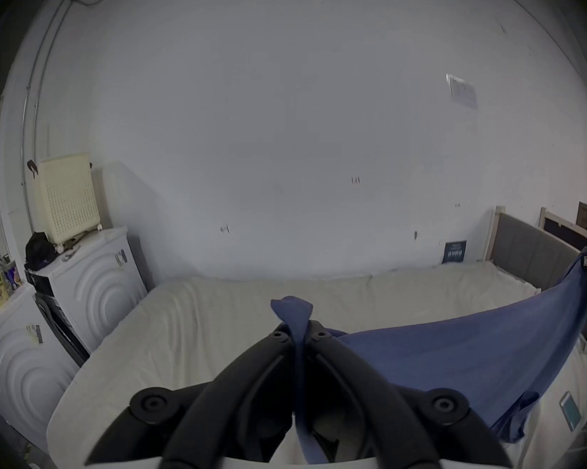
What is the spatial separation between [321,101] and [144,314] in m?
1.225

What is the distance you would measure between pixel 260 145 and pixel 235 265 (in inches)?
24.31

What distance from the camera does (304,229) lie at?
0.950 meters

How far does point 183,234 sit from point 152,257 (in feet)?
1.101

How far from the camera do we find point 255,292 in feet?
2.872

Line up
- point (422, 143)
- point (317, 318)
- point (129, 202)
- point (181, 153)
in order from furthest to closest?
point (129, 202)
point (181, 153)
point (422, 143)
point (317, 318)

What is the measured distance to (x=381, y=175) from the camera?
2.765 feet

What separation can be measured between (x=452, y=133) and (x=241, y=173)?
1.075 meters

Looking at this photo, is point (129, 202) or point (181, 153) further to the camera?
point (129, 202)

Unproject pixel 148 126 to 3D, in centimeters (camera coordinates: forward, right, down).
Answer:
(80.0, -78.2, -58.1)

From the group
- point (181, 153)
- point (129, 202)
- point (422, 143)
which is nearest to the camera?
point (422, 143)

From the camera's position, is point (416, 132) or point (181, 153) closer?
point (416, 132)

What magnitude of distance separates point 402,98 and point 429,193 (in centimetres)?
48.3

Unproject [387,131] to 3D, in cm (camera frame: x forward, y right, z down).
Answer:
(77.0, 42.4, -46.6)

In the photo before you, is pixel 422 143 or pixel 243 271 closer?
pixel 422 143

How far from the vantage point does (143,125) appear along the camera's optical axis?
797 mm

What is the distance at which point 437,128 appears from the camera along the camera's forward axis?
0.734 metres

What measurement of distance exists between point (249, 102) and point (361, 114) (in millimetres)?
499

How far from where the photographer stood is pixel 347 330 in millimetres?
626

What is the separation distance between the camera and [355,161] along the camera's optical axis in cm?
83.0

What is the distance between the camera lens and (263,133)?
81.2 centimetres

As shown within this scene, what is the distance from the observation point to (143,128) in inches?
31.62

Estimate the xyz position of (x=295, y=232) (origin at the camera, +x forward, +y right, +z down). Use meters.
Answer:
(0.956, 0.009, -0.012)
